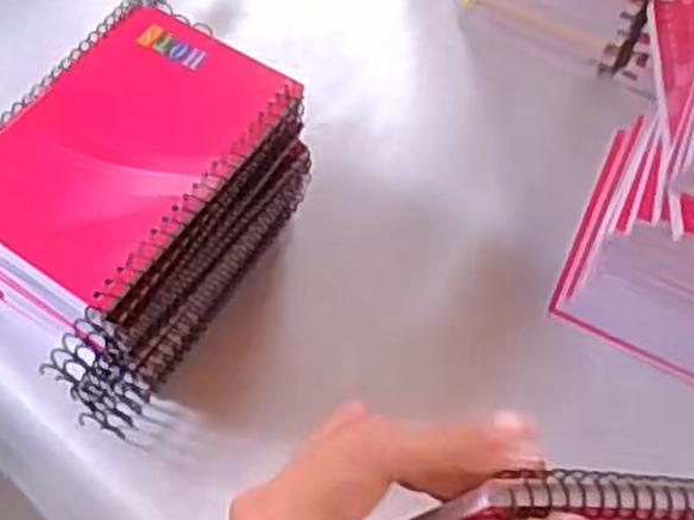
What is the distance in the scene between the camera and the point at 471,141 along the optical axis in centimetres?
48.3

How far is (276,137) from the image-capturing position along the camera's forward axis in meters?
0.35

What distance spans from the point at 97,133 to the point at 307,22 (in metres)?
0.22

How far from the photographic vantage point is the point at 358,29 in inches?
20.23

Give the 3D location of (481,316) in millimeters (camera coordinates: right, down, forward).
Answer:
(59, 25, 427)

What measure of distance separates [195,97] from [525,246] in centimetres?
19.0

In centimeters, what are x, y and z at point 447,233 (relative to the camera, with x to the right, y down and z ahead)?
(4.7, -1.5, 44.9)

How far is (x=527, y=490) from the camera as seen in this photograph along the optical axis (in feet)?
0.82

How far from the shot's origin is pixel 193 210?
1.028 feet

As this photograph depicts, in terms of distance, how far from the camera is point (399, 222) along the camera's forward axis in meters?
0.45

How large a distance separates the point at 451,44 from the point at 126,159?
0.862 feet

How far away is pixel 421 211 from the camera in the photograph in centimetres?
45.4

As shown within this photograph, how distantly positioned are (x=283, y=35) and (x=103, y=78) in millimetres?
183

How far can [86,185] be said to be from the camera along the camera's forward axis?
307 mm

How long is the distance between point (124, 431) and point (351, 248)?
0.14 m

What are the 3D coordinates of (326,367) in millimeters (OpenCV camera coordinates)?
(-11, 47, 403)

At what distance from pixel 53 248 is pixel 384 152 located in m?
0.22

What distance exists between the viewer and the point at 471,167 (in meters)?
0.47
